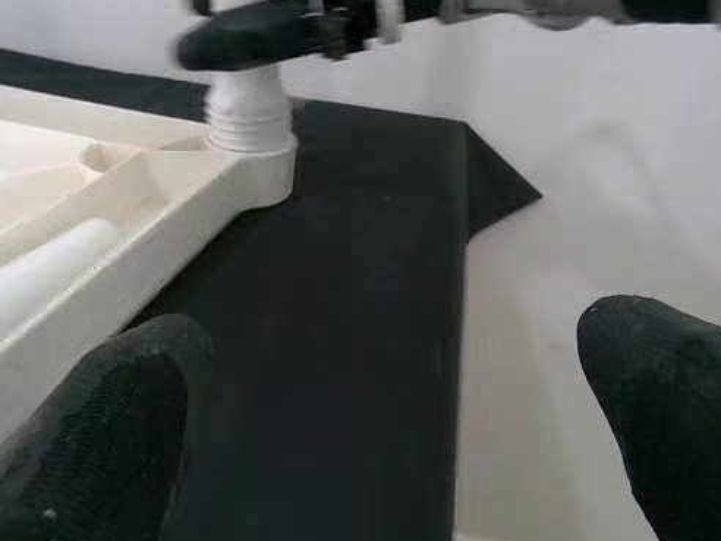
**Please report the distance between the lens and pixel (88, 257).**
28.7 cm.

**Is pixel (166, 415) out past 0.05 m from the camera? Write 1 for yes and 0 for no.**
1

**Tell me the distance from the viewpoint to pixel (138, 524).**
7.0 cm.

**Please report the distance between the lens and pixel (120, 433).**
6.9 cm.

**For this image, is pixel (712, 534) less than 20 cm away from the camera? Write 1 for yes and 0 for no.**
1

